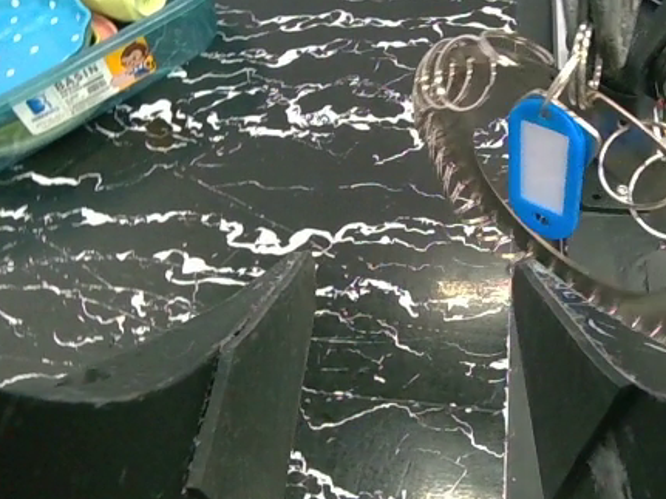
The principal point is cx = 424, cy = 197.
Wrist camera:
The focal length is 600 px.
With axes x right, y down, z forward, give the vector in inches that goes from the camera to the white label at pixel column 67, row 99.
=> (-12.5, -3.4, 21.0)
